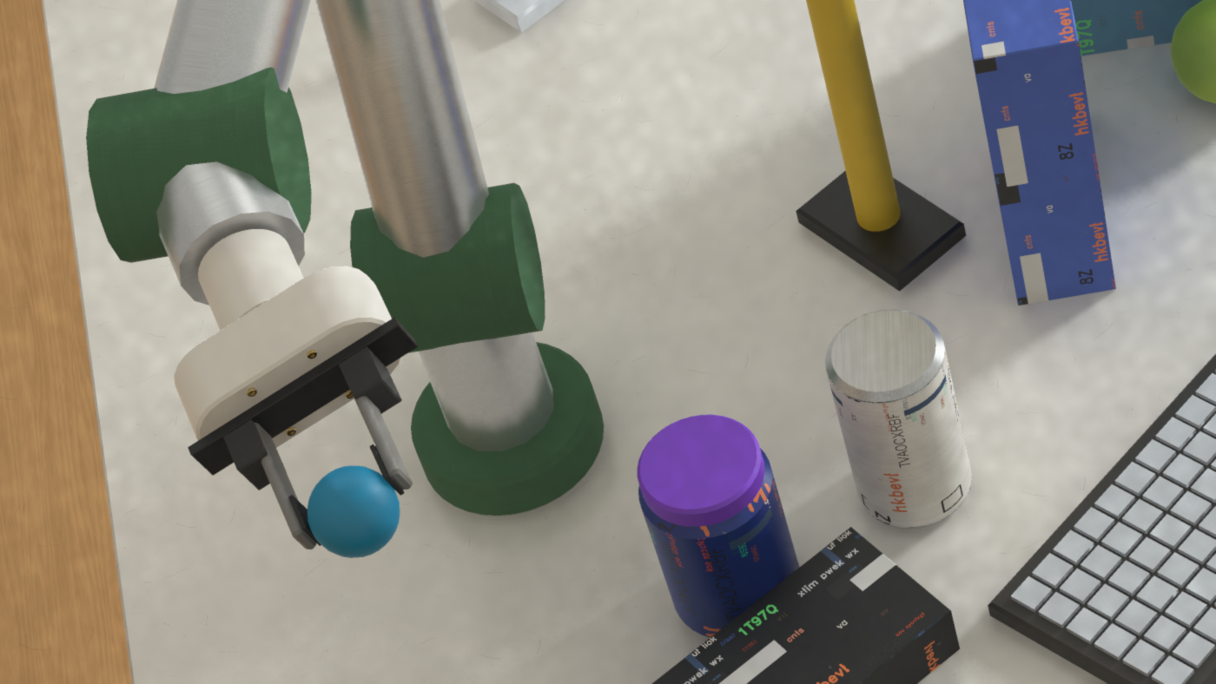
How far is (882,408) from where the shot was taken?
71.87 inches

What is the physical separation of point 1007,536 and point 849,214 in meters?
0.260

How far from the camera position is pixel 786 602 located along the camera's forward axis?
184.8 cm

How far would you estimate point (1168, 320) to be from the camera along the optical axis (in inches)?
77.52

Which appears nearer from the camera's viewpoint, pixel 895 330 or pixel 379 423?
pixel 379 423

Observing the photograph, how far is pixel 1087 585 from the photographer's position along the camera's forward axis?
1.839 metres

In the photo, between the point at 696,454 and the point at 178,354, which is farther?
the point at 178,354

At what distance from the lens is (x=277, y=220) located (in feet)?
5.410

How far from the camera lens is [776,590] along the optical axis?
1855 millimetres

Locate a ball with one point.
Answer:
[353,511]

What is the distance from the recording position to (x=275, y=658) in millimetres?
1947

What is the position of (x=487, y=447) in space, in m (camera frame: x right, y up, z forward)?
(-0.070, -0.062, 1.966)

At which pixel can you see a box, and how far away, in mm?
[1040,147], 1899 mm

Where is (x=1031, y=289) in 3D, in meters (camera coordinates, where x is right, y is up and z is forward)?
(0.251, 0.031, 1.989)

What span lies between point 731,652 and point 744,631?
0.049ft

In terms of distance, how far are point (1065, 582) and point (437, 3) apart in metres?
0.466

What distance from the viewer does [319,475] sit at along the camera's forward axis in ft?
6.664

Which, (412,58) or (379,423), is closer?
(379,423)

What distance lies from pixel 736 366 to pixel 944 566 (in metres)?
0.204
